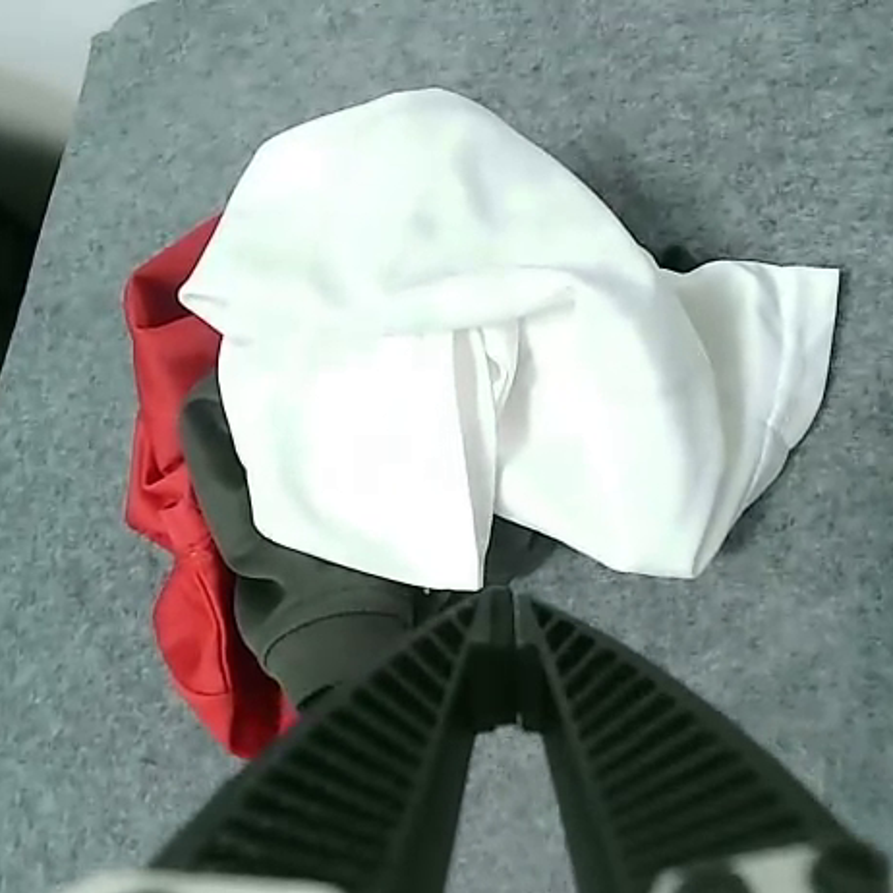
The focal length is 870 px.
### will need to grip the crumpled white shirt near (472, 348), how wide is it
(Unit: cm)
18.0 cm.

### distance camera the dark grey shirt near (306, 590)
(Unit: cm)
26.1 cm.

